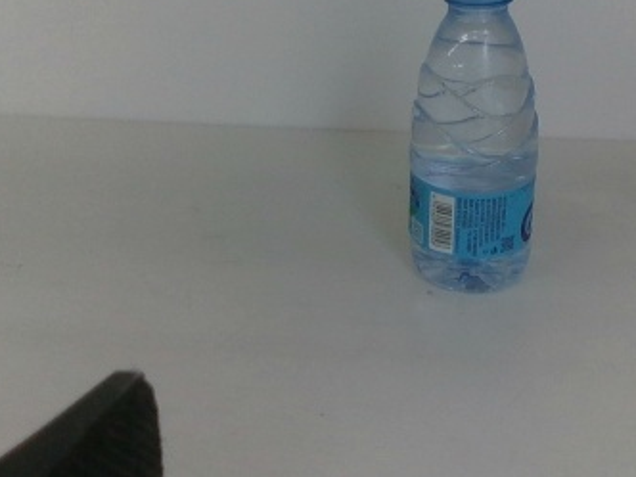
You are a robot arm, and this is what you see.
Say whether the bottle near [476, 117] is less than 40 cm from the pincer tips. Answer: yes
